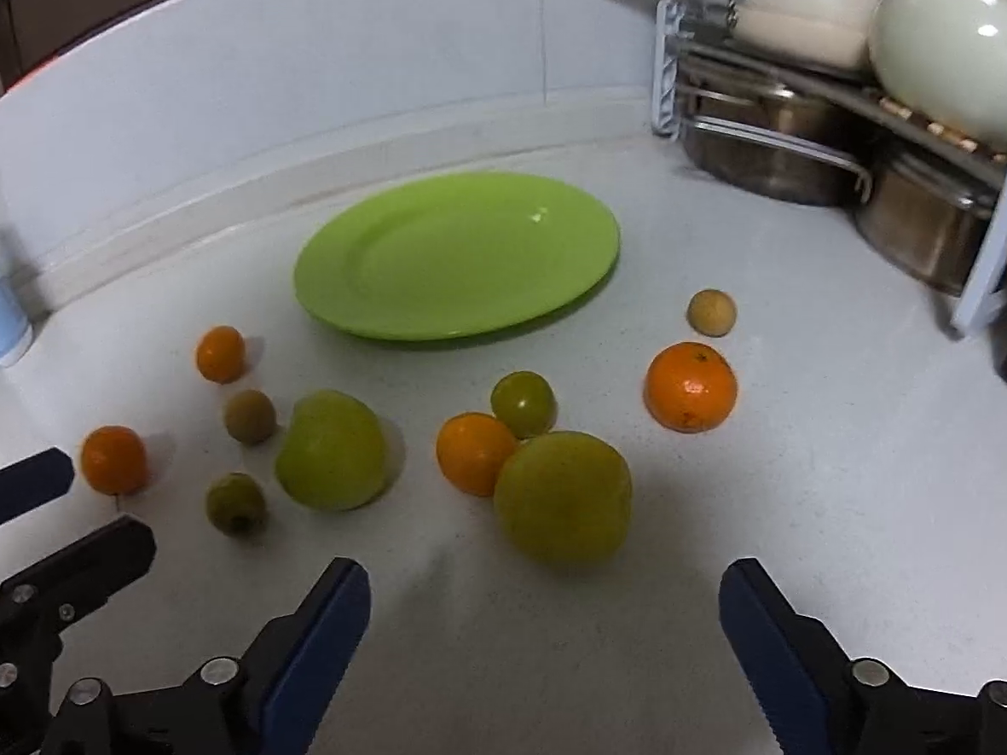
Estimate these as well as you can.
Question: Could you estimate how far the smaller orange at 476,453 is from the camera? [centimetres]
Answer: Looks like 20.4 centimetres.

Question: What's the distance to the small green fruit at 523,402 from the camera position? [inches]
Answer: 9.0 inches, roughly.

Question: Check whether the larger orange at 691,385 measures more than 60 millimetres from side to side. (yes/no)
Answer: no

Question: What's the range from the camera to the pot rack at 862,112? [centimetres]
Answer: Maybe 28.2 centimetres.

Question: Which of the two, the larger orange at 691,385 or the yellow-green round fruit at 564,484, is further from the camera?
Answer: The larger orange is the more distant one.

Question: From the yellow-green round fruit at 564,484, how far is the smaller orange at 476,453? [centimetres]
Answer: Estimated: 4.7 centimetres.

